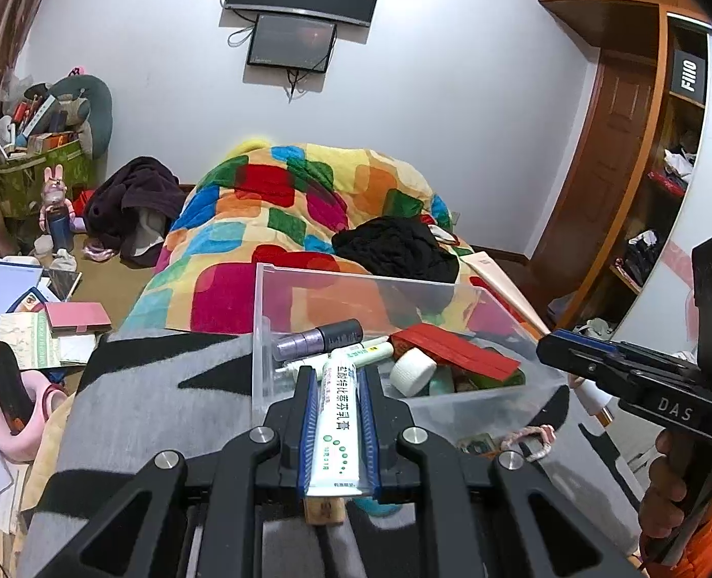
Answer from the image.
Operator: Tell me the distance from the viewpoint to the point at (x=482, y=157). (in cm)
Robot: It's 180.4 centimetres away.
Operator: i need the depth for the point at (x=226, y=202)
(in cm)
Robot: The depth is 67.9 centimetres.
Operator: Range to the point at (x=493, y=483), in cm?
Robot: 6.1 centimetres, roughly.
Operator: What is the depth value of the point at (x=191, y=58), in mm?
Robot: 1088 millimetres or so.
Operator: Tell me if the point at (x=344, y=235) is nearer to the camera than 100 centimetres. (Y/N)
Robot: Y
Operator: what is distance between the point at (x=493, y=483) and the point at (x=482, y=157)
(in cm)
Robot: I'd say 211.6 centimetres.
